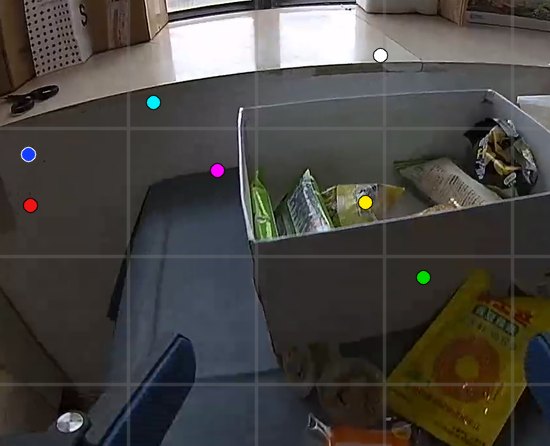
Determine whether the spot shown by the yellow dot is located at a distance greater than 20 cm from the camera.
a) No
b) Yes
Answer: b)
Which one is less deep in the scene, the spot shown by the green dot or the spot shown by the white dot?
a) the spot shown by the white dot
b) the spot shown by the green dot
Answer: b)
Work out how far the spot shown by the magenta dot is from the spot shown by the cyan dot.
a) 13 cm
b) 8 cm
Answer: a)
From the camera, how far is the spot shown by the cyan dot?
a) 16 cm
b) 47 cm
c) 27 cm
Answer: b)
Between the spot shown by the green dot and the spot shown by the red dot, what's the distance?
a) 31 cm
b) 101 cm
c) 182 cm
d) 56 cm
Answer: d)
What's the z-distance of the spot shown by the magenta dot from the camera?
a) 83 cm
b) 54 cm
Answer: b)
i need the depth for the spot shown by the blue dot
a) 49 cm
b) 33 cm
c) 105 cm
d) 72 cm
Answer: a)
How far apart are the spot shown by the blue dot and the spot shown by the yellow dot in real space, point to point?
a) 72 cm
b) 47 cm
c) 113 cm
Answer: b)
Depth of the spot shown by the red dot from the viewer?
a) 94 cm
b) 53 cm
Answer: b)
